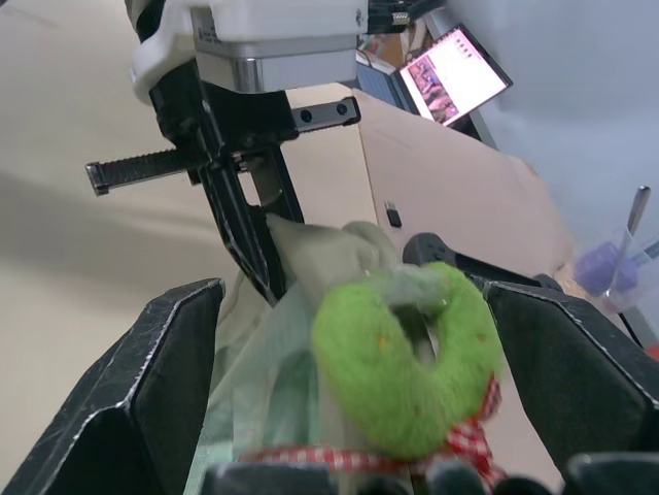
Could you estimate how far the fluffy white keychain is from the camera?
No fluffy white keychain visible.
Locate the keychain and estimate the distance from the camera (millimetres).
(360, 383), 89 millimetres
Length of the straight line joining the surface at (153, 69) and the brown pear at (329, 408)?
Brown pear not found.
